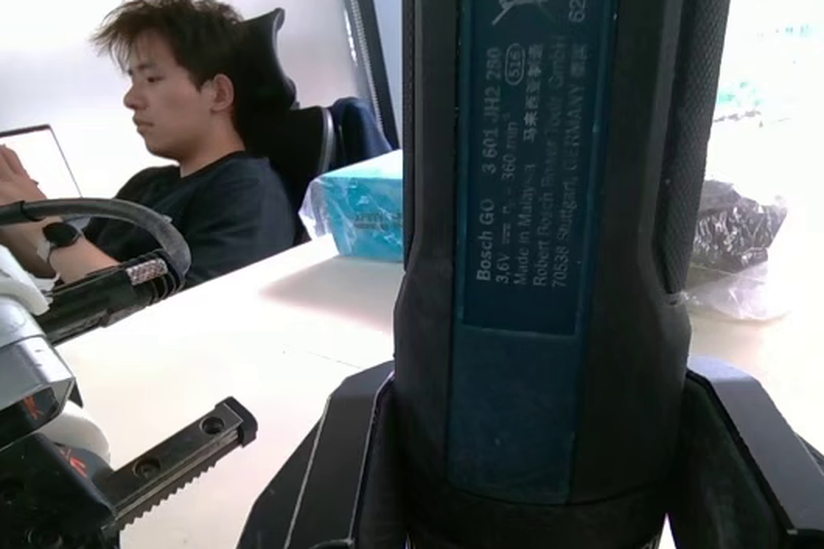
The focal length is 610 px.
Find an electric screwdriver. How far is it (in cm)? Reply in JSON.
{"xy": [562, 98], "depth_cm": 5.9}
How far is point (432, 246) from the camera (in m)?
0.067
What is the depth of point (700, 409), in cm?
7.3
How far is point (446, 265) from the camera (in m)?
0.067
